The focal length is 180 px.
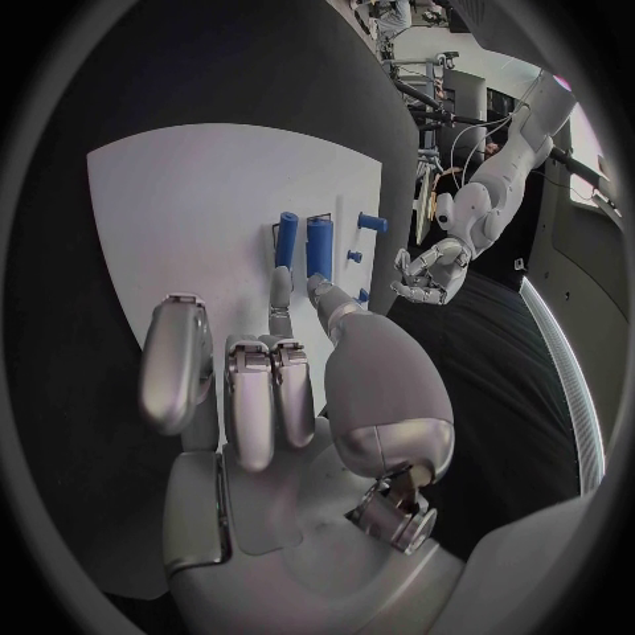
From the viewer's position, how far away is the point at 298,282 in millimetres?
191

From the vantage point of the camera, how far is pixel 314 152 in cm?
15.2

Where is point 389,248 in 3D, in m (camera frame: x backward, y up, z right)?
(-0.452, 0.152, 0.211)

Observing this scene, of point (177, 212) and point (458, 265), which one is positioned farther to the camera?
point (458, 265)

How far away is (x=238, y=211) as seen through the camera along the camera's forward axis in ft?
0.382

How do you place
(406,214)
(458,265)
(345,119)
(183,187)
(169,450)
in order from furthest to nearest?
(406,214) → (458,265) → (345,119) → (169,450) → (183,187)

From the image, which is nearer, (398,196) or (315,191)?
(315,191)

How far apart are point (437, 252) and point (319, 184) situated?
0.894ft

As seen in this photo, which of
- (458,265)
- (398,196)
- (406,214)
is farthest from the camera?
(406,214)

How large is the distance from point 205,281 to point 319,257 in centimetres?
10.1

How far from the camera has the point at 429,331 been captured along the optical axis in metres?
1.035

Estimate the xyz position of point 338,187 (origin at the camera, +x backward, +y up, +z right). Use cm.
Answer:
(-19.6, 12.8, 3.1)

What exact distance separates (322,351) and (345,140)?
0.251 metres

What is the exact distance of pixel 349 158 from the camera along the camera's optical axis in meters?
0.198

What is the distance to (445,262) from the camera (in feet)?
1.014

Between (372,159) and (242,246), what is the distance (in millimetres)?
260

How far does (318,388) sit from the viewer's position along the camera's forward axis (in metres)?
0.314

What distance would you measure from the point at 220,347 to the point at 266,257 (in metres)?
0.074

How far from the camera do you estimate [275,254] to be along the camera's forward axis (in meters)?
0.143

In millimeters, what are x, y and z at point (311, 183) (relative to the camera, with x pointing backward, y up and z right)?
(-162, 109, -2)

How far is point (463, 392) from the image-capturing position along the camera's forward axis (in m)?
0.705

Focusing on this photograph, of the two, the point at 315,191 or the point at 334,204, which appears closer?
the point at 315,191

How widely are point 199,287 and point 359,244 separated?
240 mm
